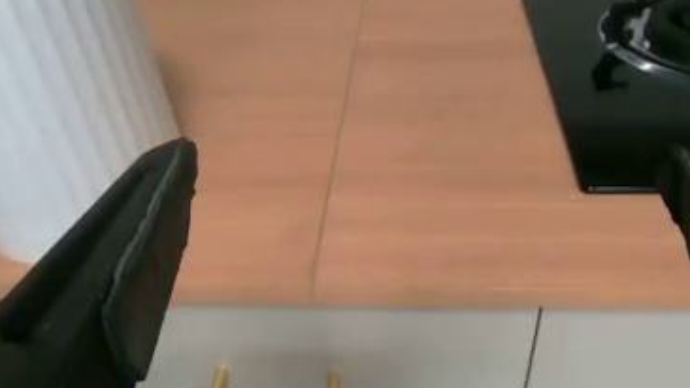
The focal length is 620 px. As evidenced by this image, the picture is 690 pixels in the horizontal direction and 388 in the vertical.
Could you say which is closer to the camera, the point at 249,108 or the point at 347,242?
the point at 347,242

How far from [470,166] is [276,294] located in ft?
0.591

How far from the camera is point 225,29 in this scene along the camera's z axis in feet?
2.253

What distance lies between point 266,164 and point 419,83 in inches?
6.82

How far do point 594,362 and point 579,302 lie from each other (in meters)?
0.080

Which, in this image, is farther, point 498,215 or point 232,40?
point 232,40

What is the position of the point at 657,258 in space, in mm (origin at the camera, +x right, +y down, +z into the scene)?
(199, 42, 384)

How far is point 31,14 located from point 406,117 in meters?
0.294

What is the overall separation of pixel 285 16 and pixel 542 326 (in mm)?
466

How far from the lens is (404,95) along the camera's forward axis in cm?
55.8

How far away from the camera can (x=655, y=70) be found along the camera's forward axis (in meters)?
0.558

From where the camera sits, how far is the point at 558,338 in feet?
1.315

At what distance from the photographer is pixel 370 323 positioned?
39.8cm

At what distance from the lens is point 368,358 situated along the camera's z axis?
436 mm

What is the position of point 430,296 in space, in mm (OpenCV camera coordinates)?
(53, 63, 379)

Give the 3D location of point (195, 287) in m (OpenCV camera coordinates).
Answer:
(-0.093, 0.058, 0.396)

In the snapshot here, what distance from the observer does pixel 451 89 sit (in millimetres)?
561

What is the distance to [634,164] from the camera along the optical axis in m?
0.454

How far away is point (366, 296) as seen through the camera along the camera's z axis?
1.259ft

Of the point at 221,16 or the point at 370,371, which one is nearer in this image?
the point at 370,371

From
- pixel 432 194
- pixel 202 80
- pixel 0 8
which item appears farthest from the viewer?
pixel 202 80

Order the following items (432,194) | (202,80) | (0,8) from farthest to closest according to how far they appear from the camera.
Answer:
(202,80) > (432,194) > (0,8)

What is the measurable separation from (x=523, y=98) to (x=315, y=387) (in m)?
0.301
